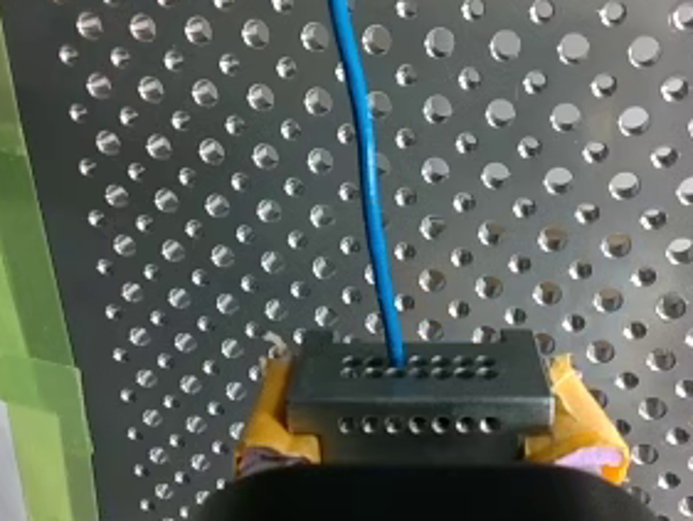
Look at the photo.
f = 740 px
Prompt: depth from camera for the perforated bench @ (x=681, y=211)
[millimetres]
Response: 225 millimetres or so.

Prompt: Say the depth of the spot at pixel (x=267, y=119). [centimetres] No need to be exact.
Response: The camera is 25 centimetres from the spot at pixel (x=267, y=119).

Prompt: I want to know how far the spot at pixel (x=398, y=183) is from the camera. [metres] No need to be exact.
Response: 0.25 metres from the camera.

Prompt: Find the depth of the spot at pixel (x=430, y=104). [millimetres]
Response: It's about 238 millimetres away.

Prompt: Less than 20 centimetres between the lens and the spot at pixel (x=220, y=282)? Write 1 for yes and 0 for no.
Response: 0

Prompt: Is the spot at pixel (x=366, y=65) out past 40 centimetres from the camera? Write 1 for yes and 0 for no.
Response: 0

